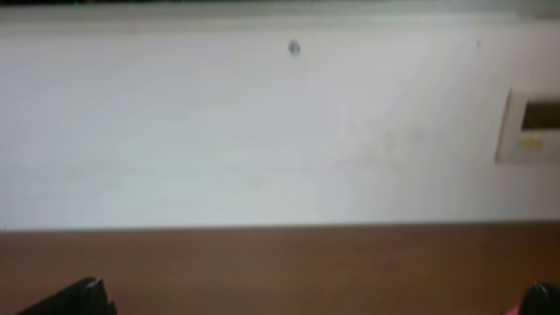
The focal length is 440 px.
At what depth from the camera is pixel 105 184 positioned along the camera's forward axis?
2.598 feet

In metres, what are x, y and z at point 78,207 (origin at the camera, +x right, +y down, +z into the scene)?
(-0.358, 0.089, 0.821)

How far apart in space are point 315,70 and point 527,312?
1.970 feet

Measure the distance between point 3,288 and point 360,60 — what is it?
657 mm

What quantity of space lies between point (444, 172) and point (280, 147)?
288mm

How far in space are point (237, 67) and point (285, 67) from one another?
0.072 m

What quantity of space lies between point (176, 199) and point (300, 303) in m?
0.291

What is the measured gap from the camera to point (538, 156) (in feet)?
2.358

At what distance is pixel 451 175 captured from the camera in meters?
0.750

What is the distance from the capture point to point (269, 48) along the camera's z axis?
2.145 ft

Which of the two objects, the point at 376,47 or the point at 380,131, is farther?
the point at 380,131

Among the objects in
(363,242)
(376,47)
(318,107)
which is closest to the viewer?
(376,47)

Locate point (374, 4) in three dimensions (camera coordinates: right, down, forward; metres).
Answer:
(0.138, -0.224, 0.631)

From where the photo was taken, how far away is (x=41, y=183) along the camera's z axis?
0.796 m

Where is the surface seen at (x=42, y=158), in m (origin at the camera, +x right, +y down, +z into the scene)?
(-0.396, 0.001, 0.771)

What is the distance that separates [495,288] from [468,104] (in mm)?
288

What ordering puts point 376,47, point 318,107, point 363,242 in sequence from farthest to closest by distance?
point 363,242, point 318,107, point 376,47

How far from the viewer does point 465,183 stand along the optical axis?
2.485 ft

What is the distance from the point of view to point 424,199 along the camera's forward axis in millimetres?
780

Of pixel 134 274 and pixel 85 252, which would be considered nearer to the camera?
pixel 134 274

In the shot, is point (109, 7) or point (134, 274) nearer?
point (109, 7)

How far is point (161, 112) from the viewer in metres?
0.715

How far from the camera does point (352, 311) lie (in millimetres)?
644
